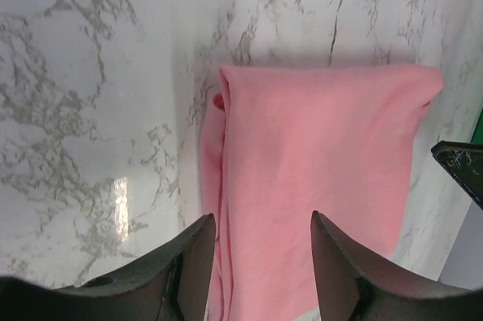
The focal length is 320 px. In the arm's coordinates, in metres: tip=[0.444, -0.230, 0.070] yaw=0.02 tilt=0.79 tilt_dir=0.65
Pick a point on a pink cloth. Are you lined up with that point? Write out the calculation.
Pink cloth: pixel (297, 143)
Going straight down, the gripper lands at: (209, 186)
Gap right in the picture ≈ 0.051 m
Gap up in the picture ≈ 0.019 m
Picture right, in the arm's axes = (cos(yaw), sin(yaw)) = (cos(0.02), sin(0.02)) = (1.000, 0.020)
Picture up, in the arm's axes = (-sin(yaw), cos(yaw)) = (-0.020, 1.000)
Move = gap right × picture right + gap up × picture up = 0.051 × (1.000, 0.020) + 0.019 × (-0.020, 1.000) = (0.051, 0.020) m
Goal = tip + move = (0.444, -0.230) + (0.051, 0.020) = (0.495, -0.210) m
Distance to move = √(0.051² + 0.020²) = 0.055 m
Lined up (within 0.02 m)? 0.055 ≥ 0.02, so no
